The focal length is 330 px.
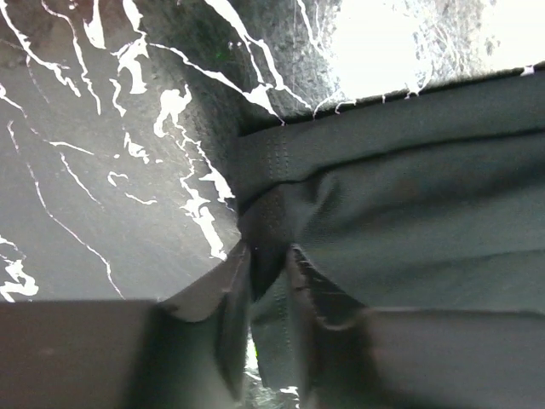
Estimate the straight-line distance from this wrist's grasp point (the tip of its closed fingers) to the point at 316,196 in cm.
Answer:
3.3

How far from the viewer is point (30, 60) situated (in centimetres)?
12.1

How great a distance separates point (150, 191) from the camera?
14.9 centimetres

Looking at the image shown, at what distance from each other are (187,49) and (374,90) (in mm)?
72

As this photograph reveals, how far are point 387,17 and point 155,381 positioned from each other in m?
0.129

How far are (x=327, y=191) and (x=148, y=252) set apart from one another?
0.094 meters

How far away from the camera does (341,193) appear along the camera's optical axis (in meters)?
0.139

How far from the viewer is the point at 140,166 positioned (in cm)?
14.3

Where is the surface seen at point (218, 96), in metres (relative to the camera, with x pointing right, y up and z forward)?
(-0.022, 0.043, 0.129)

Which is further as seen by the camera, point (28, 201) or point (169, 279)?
point (169, 279)

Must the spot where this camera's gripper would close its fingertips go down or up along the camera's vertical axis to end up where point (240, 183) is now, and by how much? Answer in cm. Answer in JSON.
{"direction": "up", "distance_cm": 2.9}

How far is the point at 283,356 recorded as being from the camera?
0.548 feet

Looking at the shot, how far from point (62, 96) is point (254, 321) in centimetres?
12.6

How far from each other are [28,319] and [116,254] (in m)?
0.145

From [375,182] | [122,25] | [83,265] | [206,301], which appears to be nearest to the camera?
[206,301]

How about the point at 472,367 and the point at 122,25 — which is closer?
the point at 472,367

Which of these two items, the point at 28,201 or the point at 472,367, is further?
the point at 28,201

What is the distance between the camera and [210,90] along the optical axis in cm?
12.8

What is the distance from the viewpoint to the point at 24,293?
0.178 meters

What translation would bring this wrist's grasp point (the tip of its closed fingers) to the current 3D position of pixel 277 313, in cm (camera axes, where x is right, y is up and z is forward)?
(0.4, -3.0, 0.6)

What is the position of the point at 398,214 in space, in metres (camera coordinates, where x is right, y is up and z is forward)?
(0.054, -0.003, 0.143)

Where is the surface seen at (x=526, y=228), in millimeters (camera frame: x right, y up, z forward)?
(112, -9, 146)

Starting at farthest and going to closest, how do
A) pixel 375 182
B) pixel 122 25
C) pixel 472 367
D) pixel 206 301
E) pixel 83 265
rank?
1. pixel 83 265
2. pixel 375 182
3. pixel 122 25
4. pixel 206 301
5. pixel 472 367

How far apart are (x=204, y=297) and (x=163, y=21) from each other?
9.6 centimetres

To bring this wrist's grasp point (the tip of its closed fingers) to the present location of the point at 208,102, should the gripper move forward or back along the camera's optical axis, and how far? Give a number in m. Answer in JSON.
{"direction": "back", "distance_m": 0.019}

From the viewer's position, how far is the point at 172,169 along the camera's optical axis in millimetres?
144

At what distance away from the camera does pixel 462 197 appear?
0.141 m
